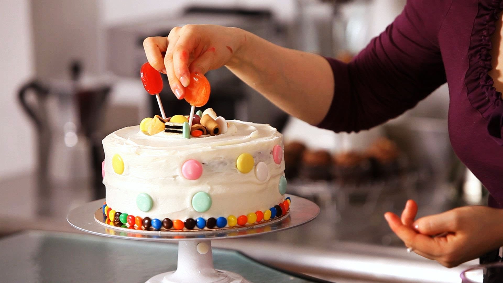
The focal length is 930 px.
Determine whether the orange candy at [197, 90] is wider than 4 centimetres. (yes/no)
no
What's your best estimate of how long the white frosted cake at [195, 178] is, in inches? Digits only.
8.5
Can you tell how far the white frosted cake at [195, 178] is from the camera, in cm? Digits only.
110.0
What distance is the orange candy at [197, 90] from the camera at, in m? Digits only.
1.103
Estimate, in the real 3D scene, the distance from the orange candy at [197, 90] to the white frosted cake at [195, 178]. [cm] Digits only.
10.4
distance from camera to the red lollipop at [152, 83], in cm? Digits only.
117.2
